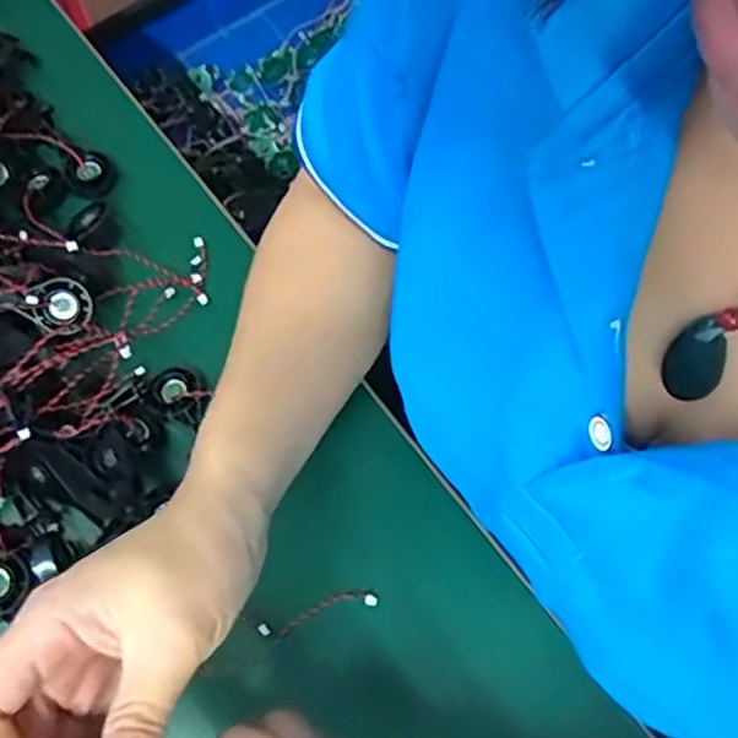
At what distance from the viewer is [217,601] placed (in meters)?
0.272

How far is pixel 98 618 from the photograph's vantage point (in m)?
0.258

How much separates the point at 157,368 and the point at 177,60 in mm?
523

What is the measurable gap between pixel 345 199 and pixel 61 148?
21.3cm

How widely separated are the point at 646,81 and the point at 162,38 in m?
0.735

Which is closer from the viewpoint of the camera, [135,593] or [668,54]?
[668,54]

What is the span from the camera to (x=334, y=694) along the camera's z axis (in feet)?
1.183

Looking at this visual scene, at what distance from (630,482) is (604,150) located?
0.095m

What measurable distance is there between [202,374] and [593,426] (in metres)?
0.249

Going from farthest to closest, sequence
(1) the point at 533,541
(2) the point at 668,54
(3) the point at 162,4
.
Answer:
(3) the point at 162,4, (1) the point at 533,541, (2) the point at 668,54

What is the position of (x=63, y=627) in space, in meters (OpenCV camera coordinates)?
(-0.100, 0.084, 0.253)

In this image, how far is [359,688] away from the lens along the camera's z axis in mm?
363

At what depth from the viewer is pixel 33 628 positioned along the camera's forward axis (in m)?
0.251

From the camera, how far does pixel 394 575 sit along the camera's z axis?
386 mm

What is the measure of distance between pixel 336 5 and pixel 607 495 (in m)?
0.748

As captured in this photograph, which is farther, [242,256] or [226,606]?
[242,256]

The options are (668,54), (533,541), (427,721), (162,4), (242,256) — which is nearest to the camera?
(668,54)

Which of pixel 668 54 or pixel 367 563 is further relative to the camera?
pixel 367 563

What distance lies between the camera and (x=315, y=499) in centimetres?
38.5

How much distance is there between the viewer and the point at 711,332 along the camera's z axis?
0.196 m

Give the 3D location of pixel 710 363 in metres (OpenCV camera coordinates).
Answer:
(0.090, -0.001, 0.205)

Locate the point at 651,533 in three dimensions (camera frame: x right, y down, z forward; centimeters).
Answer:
(8.0, 4.7, 22.1)

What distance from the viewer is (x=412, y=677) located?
0.366m
